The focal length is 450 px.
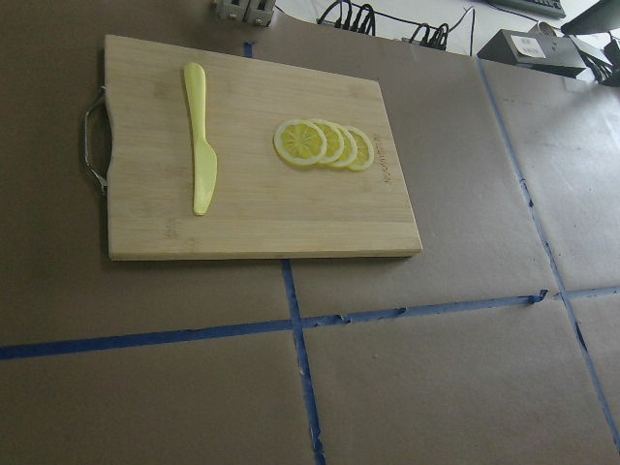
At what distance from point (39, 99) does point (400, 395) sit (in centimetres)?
45.3

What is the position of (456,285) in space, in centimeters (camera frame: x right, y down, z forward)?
(17.5, 6.0, 54.1)

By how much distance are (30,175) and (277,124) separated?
0.811 ft

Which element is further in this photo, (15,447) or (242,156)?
(242,156)

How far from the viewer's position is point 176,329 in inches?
15.47

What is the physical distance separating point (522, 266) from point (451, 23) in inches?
22.09

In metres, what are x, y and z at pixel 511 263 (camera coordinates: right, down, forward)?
(0.265, 0.037, 0.594)

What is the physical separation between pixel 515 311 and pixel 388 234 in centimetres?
20.1

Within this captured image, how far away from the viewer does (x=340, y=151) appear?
515mm

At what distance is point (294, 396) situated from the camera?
0.412 m

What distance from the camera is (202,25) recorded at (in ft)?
1.763

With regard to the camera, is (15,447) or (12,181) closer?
(15,447)

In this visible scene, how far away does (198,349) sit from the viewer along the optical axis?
394 mm

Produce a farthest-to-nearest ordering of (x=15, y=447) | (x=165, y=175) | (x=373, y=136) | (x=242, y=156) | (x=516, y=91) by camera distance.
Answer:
(x=516, y=91) → (x=373, y=136) → (x=242, y=156) → (x=165, y=175) → (x=15, y=447)

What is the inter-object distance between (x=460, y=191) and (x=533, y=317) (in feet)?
0.609

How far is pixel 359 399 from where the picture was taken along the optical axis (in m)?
0.436

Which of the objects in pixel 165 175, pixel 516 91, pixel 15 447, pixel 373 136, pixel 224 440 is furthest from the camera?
pixel 516 91

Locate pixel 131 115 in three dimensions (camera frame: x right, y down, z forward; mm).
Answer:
(-174, -116, 437)

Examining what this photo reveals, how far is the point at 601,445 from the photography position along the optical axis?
53.6 centimetres

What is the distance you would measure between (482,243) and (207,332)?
0.373m

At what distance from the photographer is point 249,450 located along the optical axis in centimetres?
37.9

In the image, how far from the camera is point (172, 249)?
15.85 inches
